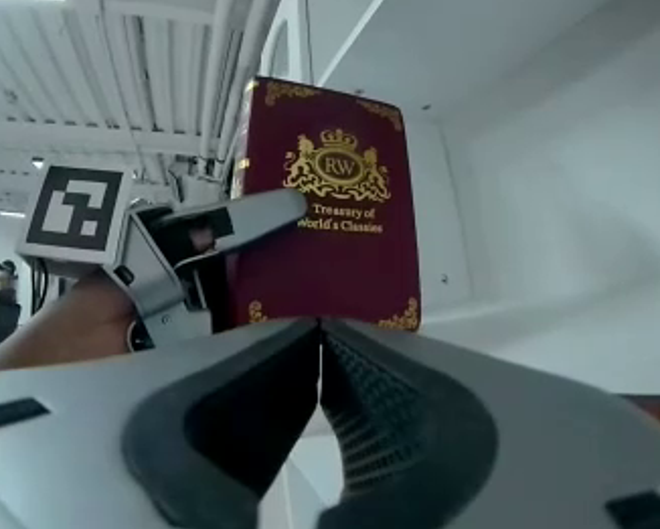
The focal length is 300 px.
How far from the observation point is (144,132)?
266.6cm

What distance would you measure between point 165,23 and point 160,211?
2070 millimetres

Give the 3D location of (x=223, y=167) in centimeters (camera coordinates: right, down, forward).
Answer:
(-107.0, -92.9, 283.9)

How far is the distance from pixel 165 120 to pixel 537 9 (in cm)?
318.1

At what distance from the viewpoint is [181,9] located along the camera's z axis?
44.34 inches

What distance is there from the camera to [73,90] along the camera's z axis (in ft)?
6.144

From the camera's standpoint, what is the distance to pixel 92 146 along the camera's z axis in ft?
8.783

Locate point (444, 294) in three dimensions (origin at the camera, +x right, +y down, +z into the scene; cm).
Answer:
(16.5, 4.8, 44.2)

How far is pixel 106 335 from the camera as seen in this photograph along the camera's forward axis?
18.2cm

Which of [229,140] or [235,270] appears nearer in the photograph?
[235,270]

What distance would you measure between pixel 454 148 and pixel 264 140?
0.350 metres

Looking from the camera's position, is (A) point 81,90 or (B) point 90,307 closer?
(B) point 90,307

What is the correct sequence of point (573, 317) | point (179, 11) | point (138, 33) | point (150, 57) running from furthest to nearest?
1. point (150, 57)
2. point (138, 33)
3. point (179, 11)
4. point (573, 317)

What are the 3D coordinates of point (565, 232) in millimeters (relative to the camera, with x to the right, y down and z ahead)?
(282, -23, 317)

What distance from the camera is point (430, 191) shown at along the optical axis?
447mm

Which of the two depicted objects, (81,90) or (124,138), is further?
(124,138)

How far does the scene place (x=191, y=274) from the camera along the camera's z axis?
208 millimetres

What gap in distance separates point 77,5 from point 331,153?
6.245ft

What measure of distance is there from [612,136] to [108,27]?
7.819 ft

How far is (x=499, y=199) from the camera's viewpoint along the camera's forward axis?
0.396 metres

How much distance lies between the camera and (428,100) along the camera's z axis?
399mm

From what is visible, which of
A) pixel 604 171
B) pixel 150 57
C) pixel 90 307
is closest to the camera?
pixel 90 307

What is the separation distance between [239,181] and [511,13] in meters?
0.329
